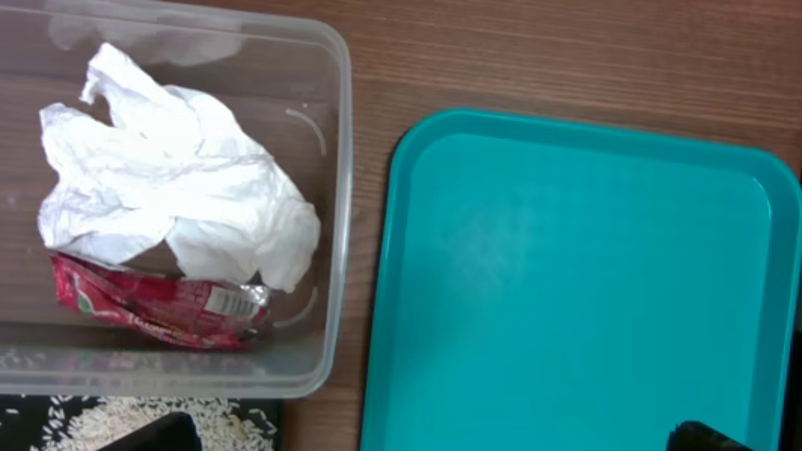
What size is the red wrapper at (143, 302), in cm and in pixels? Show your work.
True span ≈ 12.3 cm
Endpoints: (57, 288), (259, 322)
Span in pixels = √((259 − 57)² + (322 − 288)²) = 205 px
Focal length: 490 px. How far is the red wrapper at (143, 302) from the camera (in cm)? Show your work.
Distance = focal length × true span / span in pixels = 490 × 12.3 / 205 = 29.4 cm
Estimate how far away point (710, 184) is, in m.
0.36
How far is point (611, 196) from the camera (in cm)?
35.3
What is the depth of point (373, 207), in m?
0.34
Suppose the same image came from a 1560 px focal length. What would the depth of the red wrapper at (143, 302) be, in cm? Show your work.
Distance = focal length × true span / span in pixels = 1560 × 12.3 / 205 = 93.6 cm
